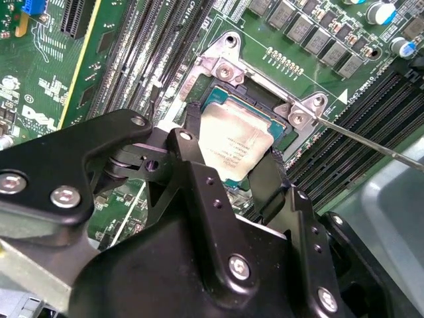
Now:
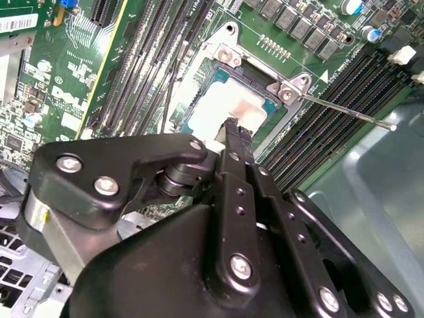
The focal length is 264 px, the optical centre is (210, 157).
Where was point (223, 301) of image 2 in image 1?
on the gripper
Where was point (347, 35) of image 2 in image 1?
[373, 48]
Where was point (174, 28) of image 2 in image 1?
[163, 40]
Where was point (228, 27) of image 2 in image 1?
[228, 38]
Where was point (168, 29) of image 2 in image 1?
[156, 41]
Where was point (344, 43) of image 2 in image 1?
[368, 58]
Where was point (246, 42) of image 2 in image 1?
[250, 55]
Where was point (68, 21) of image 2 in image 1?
[36, 31]
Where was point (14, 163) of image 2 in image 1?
out of view
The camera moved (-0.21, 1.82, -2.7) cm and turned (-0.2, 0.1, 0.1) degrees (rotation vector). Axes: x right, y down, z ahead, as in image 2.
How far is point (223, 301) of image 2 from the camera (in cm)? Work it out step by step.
Same point in image 1: it moves with the camera, so can't triangulate
Depth by eye ≈ 5.9 cm
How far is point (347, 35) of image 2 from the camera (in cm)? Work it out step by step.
Same point in image 1: (373, 48)
Lens distortion: small
With the camera's turn undone = (373, 48) rotated by (0.2, -0.1, -0.1) degrees = (372, 47)
Shift in x = 372 - 347 = 25 px
Pixels from centre = 372 - 210 = 162 px
Depth = (focal length × move right - pixels from centre × move ahead) / shift = (264 × (-0.21) - 162 × (-2.7)) / 25 = (-55.44 - (-437.4)) / 25 = 381.96 / 25 = 15.3 cm
